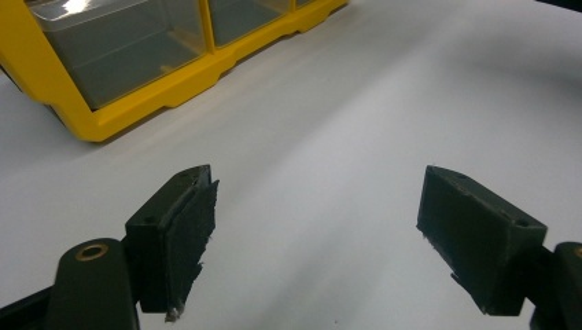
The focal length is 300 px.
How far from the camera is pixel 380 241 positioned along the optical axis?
204 mm

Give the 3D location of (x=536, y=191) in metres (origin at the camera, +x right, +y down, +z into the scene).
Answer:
(0.197, 0.021, 0.238)

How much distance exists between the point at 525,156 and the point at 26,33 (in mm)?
371

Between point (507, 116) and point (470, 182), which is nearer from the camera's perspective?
point (470, 182)

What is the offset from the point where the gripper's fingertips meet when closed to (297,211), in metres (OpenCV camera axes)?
(-0.005, 0.025, 0.101)

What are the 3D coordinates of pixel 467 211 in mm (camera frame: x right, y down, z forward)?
(47, 12, 78)

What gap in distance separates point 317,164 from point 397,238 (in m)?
0.081

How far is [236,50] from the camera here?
29.7 centimetres

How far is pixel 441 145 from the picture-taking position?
263 mm

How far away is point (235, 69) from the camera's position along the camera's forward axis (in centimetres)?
31.3

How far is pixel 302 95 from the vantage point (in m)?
0.293

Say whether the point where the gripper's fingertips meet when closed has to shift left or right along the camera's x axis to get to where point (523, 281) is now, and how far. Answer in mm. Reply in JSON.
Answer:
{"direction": "right", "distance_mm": 45}

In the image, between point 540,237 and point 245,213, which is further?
point 245,213

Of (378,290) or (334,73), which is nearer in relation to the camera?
(378,290)

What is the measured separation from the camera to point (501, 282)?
0.228 feet

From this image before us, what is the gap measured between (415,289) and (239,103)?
208 millimetres

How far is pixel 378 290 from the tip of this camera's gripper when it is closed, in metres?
0.108

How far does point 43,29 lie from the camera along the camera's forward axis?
6.63 inches

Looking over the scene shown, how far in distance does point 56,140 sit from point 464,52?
436mm

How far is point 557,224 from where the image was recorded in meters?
0.220

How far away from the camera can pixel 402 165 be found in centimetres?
24.6

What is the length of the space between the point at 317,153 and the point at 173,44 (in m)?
0.152

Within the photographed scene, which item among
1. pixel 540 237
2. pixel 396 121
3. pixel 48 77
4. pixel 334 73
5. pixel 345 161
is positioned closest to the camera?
pixel 540 237

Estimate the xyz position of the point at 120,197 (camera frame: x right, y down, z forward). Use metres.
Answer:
(-0.123, 0.023, 0.213)

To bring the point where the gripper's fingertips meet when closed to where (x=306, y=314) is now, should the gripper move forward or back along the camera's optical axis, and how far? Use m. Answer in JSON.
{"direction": "forward", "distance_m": 0.059}

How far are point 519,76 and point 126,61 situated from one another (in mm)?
402

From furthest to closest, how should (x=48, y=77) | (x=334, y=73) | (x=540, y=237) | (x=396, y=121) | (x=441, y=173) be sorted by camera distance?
1. (x=334, y=73)
2. (x=396, y=121)
3. (x=48, y=77)
4. (x=441, y=173)
5. (x=540, y=237)
